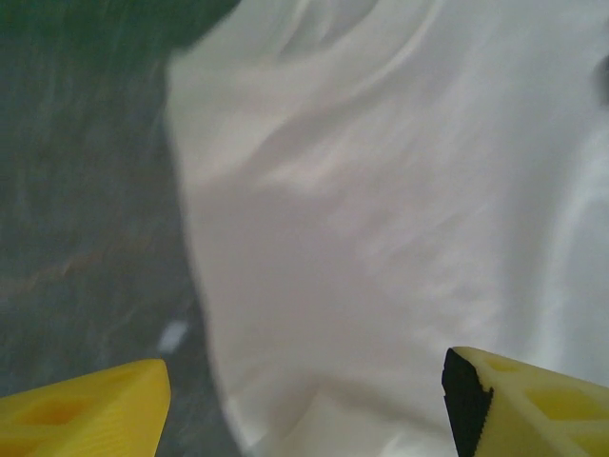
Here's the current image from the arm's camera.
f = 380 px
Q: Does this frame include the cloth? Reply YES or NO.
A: YES
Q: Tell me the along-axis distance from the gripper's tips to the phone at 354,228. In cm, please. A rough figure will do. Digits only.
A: no phone visible
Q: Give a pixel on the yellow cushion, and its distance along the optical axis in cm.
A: not in view
